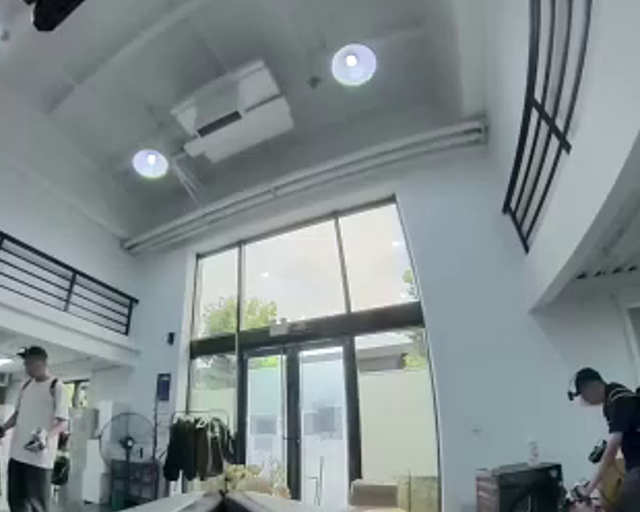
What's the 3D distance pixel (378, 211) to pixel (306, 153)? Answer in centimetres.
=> 142.9 cm
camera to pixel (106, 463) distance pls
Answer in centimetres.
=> 301.1 cm
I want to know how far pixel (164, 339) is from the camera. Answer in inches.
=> 172.4 in
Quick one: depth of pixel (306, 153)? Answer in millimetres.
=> 5072 mm
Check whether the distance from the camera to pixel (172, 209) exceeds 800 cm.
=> no
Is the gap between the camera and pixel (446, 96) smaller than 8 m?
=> yes
